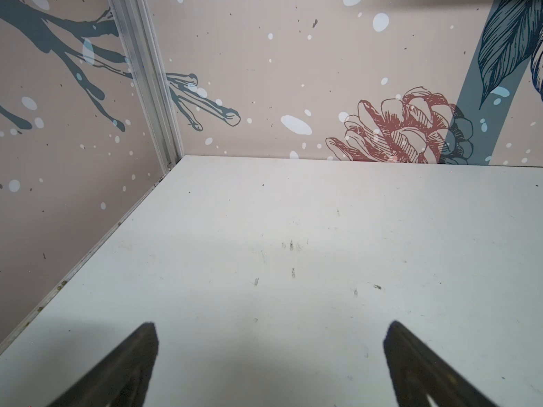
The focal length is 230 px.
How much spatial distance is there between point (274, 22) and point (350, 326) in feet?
1.376

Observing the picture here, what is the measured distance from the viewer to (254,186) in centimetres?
38.2

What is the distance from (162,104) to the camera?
0.452 metres

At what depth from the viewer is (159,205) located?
349 mm

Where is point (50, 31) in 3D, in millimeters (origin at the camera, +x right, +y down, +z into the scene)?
(-269, -196, 275)

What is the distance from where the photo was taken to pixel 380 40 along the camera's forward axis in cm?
37.4

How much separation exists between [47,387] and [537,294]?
16.78 inches

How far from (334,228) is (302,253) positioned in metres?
0.059

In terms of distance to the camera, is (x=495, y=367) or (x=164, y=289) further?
(x=164, y=289)

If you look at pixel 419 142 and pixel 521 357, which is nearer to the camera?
pixel 521 357

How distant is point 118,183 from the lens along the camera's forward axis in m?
0.395

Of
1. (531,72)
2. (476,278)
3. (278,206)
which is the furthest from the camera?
(531,72)

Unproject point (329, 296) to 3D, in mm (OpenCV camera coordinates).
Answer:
(56, 84, 228)

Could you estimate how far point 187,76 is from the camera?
434 millimetres

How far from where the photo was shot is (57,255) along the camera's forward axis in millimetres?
301

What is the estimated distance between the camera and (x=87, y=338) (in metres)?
0.203

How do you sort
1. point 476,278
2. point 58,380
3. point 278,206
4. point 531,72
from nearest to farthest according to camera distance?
point 58,380 → point 476,278 → point 278,206 → point 531,72

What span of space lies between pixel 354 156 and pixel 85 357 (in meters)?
0.480

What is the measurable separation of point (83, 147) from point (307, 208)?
1.085 feet

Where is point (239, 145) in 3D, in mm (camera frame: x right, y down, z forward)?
(-69, -117, 496)

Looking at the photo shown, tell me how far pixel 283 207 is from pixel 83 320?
0.246 m

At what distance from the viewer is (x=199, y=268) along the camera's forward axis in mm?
257

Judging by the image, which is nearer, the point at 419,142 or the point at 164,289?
the point at 164,289
